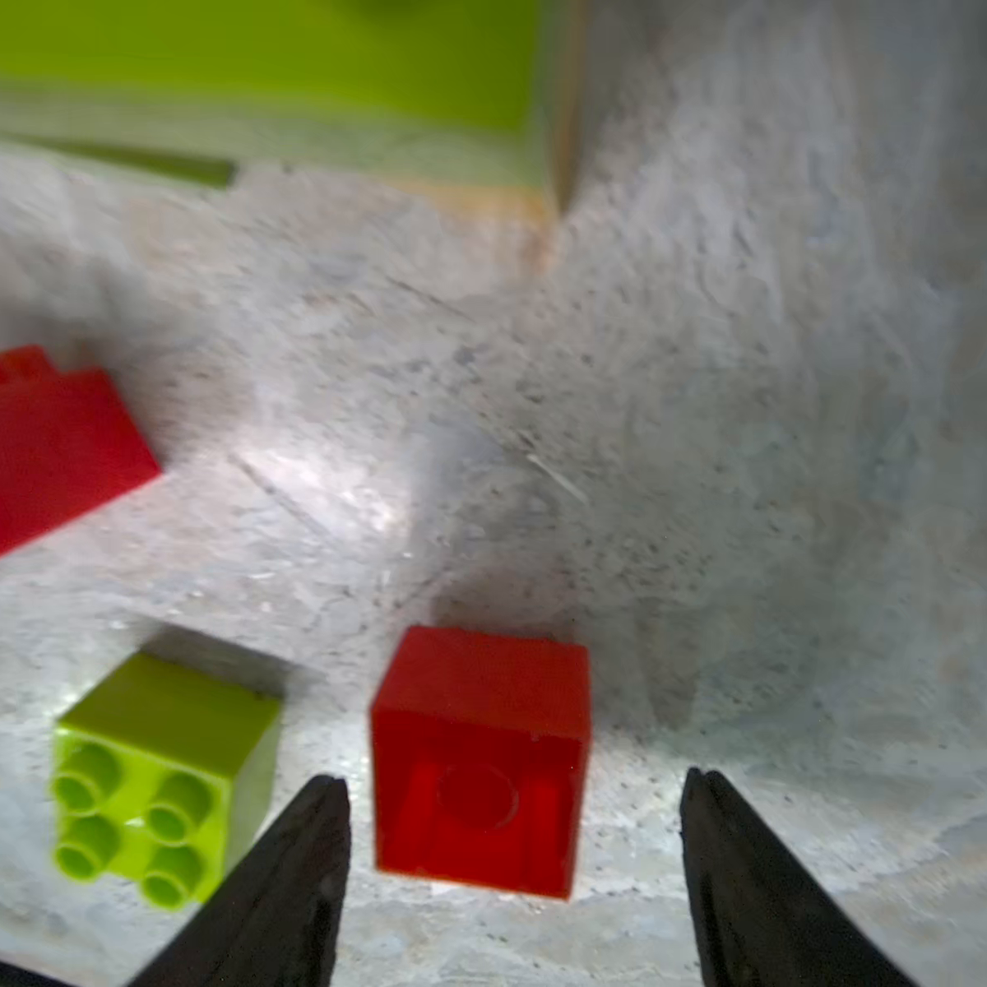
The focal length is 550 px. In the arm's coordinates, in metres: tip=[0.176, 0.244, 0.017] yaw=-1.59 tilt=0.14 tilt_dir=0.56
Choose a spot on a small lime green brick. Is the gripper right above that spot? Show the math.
Small lime green brick: at (163, 772)
Spot straight below the gripper: (507, 804)
Offset right in the picture ≈ -0.059 m
Offset up in the picture ≈ 0.005 m
Picture right, in the arm's axes = (cos(yaw), sin(yaw)) = (cos(-1.59), sin(-1.59)) = (-0.019, -1.000)
Picture up, in the arm's axes = (-sin(yaw), cos(yaw)) = (1.000, -0.019)
Move = offset right · picture right + offset up · picture up = -0.059 · (-0.019, -1.000) + 0.005 · (1.000, -0.019) = (0.006, 0.059) m
Goal = tip + move = (0.176, 0.244) + (0.006, 0.059) = (0.182, 0.303) m
Distance to move = √(0.006² + 0.059²) = 0.059 m
Lined up (within 0.02 m)? 0.059 ≥ 0.02, so no
